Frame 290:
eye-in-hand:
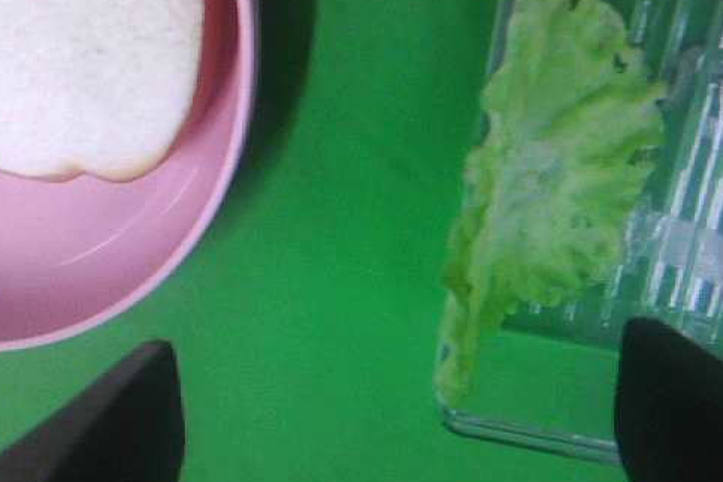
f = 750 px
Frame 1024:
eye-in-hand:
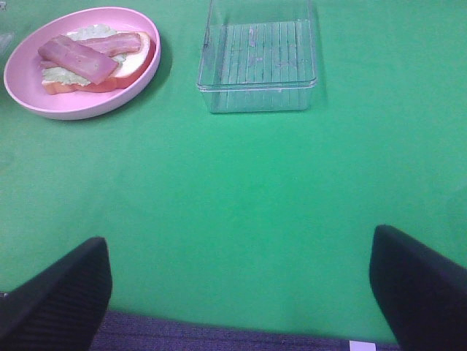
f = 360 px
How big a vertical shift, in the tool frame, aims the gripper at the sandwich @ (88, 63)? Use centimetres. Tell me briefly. Should be 2.3 centimeters up.
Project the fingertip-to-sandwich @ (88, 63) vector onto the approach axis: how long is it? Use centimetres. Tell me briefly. Something like 39.0 centimeters.
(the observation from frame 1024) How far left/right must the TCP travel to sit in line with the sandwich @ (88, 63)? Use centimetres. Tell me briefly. 17.9 centimeters left, more or less.
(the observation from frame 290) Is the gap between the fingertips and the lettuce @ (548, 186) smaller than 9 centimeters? no
